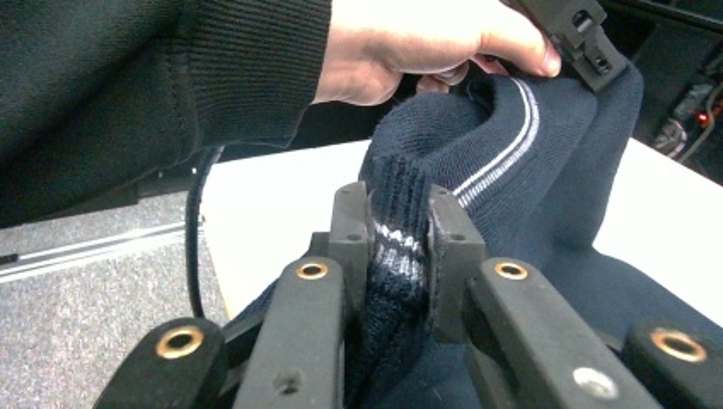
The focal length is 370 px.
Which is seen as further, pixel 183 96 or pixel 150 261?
pixel 150 261

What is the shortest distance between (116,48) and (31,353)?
42.71 inches

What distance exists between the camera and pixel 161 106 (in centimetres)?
11.3

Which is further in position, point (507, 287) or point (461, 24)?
point (461, 24)

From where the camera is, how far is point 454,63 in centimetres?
17.7

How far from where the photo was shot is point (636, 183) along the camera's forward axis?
0.413m

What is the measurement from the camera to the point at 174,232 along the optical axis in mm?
1158

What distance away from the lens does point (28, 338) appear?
0.867 m

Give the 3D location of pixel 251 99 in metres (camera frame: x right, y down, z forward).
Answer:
(-0.040, -0.038, 0.134)

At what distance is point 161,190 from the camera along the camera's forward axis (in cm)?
128.4

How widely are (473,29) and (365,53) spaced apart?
5.2 cm

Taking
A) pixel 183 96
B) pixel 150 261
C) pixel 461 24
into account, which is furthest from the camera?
pixel 150 261

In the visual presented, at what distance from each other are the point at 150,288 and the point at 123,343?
158 millimetres

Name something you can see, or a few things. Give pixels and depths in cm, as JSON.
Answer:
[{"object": "garment", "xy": [398, 222], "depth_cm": 9.4}]

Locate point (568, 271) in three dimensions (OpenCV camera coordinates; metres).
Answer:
(0.161, 0.053, 0.286)

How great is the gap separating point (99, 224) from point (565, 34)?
4.400 feet

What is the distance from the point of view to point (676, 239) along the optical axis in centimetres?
34.5

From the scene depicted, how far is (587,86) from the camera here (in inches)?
8.27
